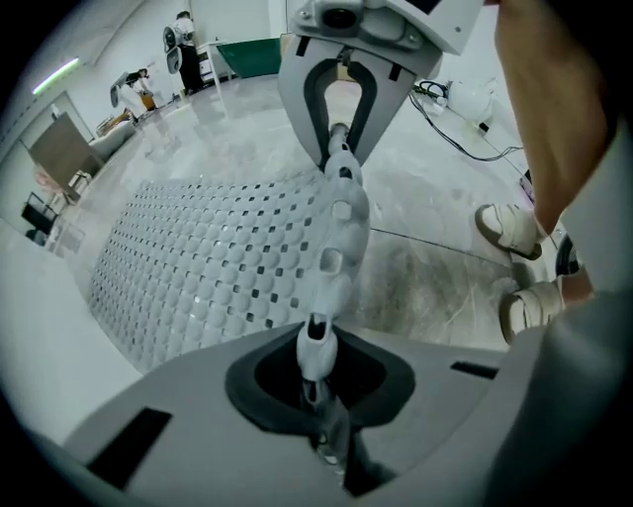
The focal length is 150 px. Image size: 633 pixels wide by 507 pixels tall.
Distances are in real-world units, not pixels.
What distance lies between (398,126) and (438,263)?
58.3 cm

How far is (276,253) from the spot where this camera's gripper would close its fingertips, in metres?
0.114

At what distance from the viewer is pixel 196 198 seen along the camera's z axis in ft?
0.780

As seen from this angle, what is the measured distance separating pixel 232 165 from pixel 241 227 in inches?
7.40

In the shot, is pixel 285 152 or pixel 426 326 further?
pixel 285 152

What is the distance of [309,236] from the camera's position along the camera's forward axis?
0.660ft

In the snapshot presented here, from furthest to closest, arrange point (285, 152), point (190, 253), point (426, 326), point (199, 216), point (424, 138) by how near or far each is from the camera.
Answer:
point (424, 138), point (285, 152), point (199, 216), point (190, 253), point (426, 326)

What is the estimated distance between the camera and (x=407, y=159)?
1.086ft

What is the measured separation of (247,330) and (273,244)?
0.114 meters

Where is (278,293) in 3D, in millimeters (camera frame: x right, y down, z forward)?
(-45, 51, 172)

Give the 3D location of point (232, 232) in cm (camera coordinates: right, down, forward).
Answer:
(-12.4, -2.8, 20.5)

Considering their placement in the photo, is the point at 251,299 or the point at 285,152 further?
the point at 285,152

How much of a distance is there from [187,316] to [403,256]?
32.1 centimetres

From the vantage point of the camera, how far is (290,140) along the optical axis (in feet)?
1.086

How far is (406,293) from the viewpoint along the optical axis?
0.186 meters

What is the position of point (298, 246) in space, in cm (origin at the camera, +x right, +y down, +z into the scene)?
(-2.4, -0.6, 19.6)

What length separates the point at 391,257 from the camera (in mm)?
207

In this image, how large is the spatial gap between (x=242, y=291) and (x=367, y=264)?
0.168 m

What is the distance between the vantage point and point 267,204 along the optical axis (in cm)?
22.6

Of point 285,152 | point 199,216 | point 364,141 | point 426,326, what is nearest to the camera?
point 364,141

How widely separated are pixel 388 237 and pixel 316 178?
0.162m

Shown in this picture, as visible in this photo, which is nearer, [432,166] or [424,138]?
[432,166]

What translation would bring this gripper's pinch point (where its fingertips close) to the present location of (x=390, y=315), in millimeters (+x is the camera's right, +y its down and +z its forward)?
(88, 31, 64)

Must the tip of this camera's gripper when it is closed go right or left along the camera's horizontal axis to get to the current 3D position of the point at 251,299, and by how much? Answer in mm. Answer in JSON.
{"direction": "left", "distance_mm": 86}

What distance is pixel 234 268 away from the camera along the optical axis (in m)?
0.183

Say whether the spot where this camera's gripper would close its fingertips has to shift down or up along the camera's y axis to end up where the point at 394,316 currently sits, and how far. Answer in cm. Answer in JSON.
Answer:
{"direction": "down", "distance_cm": 3.3}

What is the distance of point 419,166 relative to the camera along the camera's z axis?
0.323 metres
